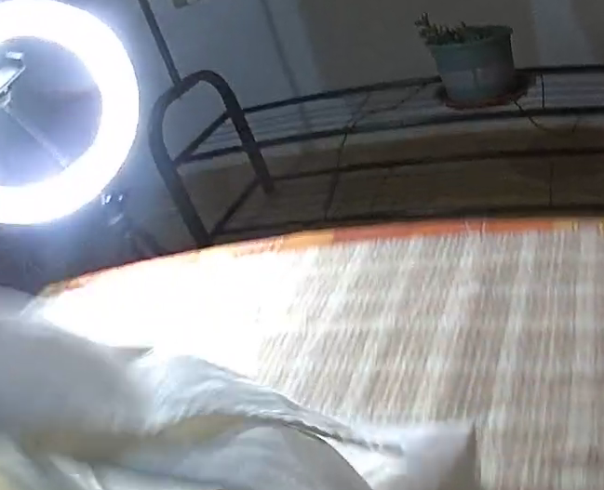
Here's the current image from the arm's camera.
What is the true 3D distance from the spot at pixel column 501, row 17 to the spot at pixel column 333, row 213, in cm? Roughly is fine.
63 cm.

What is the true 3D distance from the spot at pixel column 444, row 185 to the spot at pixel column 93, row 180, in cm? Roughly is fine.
79 cm.

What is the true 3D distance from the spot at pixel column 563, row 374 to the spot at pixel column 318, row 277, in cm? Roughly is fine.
23 cm.

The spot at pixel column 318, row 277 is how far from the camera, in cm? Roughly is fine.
48 cm.

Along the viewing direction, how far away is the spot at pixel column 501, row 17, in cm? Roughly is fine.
124 cm.

